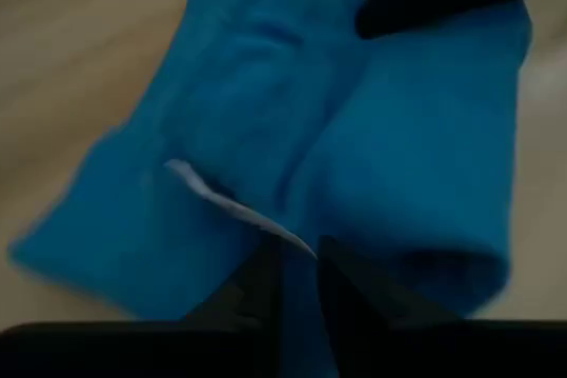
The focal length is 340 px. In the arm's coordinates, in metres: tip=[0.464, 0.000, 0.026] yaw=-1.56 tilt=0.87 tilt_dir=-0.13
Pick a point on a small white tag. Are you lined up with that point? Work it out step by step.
Small white tag: pixel (241, 213)
Going straight down, the gripper lands at: (295, 264)
Error right in the image ≈ -0.021 m
Error up in the image ≈ 0.019 m
Image right, in the arm's axes = (cos(yaw), sin(yaw)) = (cos(-1.56), sin(-1.56)) = (0.011, -1.000)
Image up, in the arm's axes = (-sin(yaw), cos(yaw)) = (1.000, 0.011)
Move = error right × image right + error up × image up = -0.021 × (0.011, -1.000) + 0.019 × (1.000, 0.011) = (0.019, 0.021) m
New position = tip + move = (0.464, 0.000) + (0.019, 0.021) = (0.483, 0.021) m
Length of the move = √(0.019² + 0.021²) = 0.028 m
Lined up (within 0.02 m)? 0.028 ≥ 0.02, so no
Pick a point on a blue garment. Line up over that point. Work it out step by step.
Blue garment: pixel (350, 131)
Going straight down, the gripper lands at: (295, 264)
Error right in the image ≈ 0.025 m
Error up in the image ≈ 0.059 m
Image right, in the arm's axes = (cos(yaw), sin(yaw)) = (cos(-1.56), sin(-1.56)) = (0.011, -1.000)
Image up, in the arm's axes = (-sin(yaw), cos(yaw)) = (1.000, 0.011)
Move = error right × image right + error up × image up = 0.025 × (0.011, -1.000) + 0.059 × (1.000, 0.011) = (0.059, -0.024) m
New position = tip + move = (0.464, 0.000) + (0.059, -0.024) = (0.523, -0.024) m
Length of the move = √(0.059² + (-0.024)²) = 0.064 m
Lined up before moving (within 0.02 m)? 0.064 ≥ 0.02, so no
